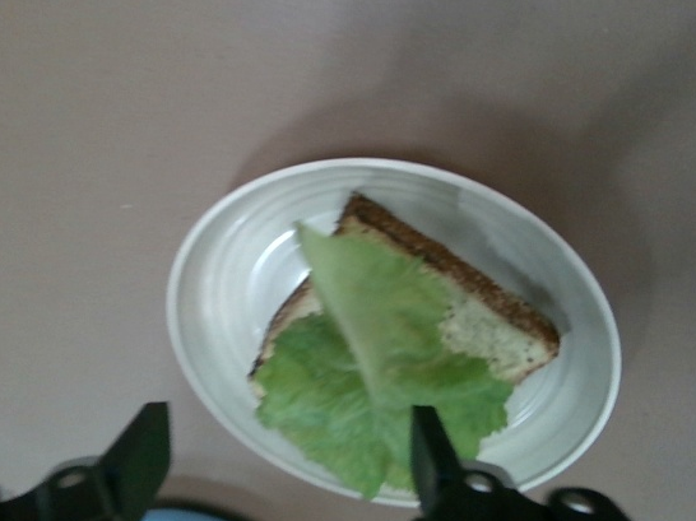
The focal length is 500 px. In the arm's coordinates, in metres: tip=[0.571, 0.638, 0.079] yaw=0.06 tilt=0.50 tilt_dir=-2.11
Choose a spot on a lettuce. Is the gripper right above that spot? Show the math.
Lettuce: at (344, 376)
Where the gripper would land: (335, 327)
Gap right in the picture ≈ 0.006 m
Gap up in the picture ≈ -0.020 m
Picture right, in the arm's axes = (cos(yaw), sin(yaw)) = (cos(0.06), sin(0.06)) = (0.998, 0.060)
Picture up, in the arm's axes = (-sin(yaw), cos(yaw)) = (-0.060, 0.998)
Move = gap right × picture right + gap up × picture up = 0.006 × (0.998, 0.060) + (-0.020) × (-0.060, 0.998) = (0.007, -0.020) m
Target = tip + move = (0.571, 0.638) + (0.007, -0.020) = (0.578, 0.618) m
Length of the move = √(0.007² + (-0.020)²) = 0.021 m
Lined up (within 0.02 m)? 0.021 ≥ 0.02, so no
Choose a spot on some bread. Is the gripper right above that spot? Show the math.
Bread: at (490, 324)
Where the gripper would land: (335, 327)
Gap right in the picture ≈ 0.061 m
Gap up in the picture ≈ 0.002 m
Picture right, in the arm's axes = (cos(yaw), sin(yaw)) = (cos(0.06), sin(0.06)) = (0.998, 0.060)
Picture up, in the arm's axes = (-sin(yaw), cos(yaw)) = (-0.060, 0.998)
Move = gap right × picture right + gap up × picture up = 0.061 × (0.998, 0.060) + 0.002 × (-0.060, 0.998) = (0.061, 0.006) m
Target = tip + move = (0.571, 0.638) + (0.061, 0.006) = (0.632, 0.644) m
Length of the move = √(0.061² + 0.006²) = 0.061 m
Lined up (within 0.02 m)? 0.061 ≥ 0.02, so no
